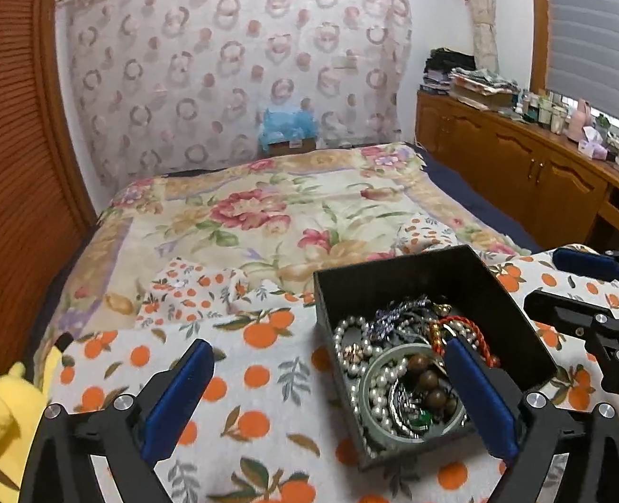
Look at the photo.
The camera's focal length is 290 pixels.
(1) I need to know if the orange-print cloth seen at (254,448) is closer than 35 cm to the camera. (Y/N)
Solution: Y
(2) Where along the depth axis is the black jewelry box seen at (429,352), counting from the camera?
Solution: Approximately 17.3 cm
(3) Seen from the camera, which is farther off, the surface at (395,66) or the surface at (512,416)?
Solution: The surface at (395,66)
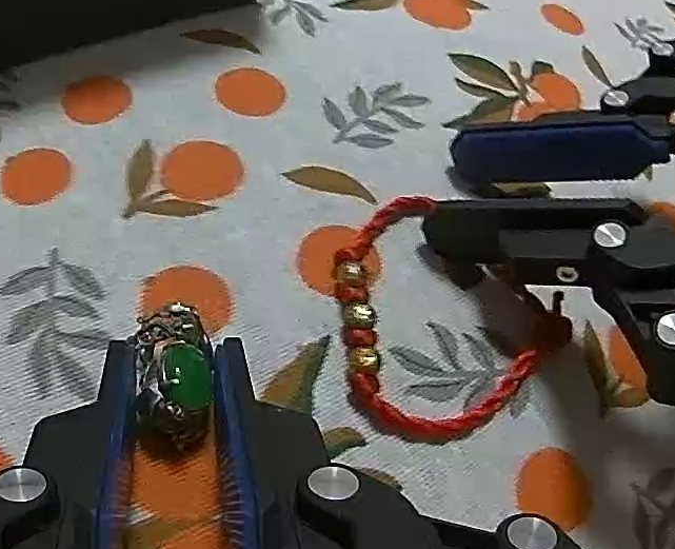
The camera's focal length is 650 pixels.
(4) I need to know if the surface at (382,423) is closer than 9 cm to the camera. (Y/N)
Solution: N
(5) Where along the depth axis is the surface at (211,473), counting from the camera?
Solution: Approximately 12.4 cm
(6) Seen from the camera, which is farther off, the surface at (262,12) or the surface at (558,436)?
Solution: The surface at (262,12)
